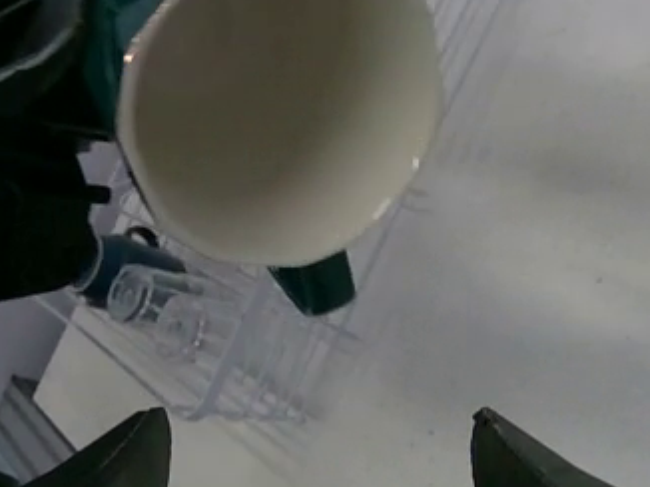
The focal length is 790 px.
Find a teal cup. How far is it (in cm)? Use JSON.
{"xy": [264, 66], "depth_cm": 21.1}
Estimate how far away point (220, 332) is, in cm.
54.4
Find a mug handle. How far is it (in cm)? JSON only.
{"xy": [322, 286], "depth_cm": 23.8}
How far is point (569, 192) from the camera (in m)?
0.47
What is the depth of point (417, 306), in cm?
51.8
